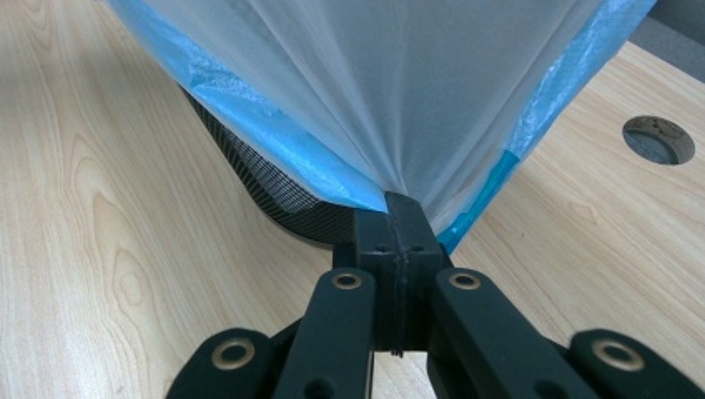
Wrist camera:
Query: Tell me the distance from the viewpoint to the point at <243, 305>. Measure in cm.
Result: 22.6 cm
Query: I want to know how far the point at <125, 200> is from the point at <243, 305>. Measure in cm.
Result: 12.9 cm
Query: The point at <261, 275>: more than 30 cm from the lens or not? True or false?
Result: false
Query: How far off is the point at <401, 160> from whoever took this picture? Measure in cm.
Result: 12.1 cm
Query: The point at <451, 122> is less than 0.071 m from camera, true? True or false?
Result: false
